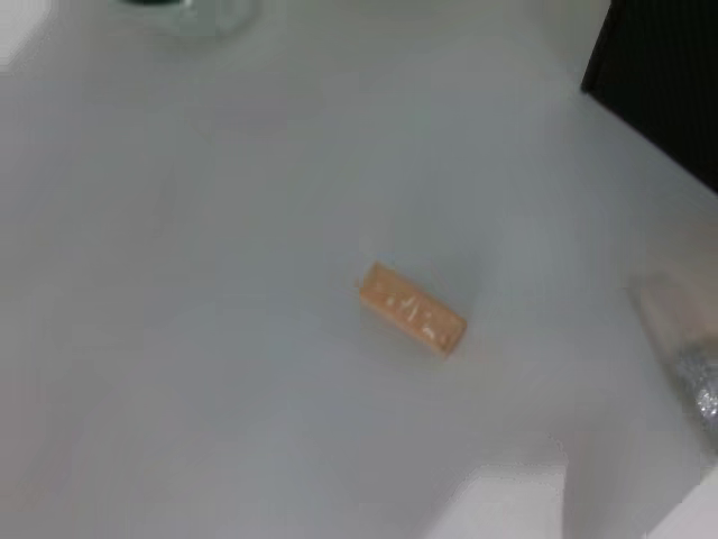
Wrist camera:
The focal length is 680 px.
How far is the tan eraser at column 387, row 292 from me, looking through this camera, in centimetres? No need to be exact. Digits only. 20
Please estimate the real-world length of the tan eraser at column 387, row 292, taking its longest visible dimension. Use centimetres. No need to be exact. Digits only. 3
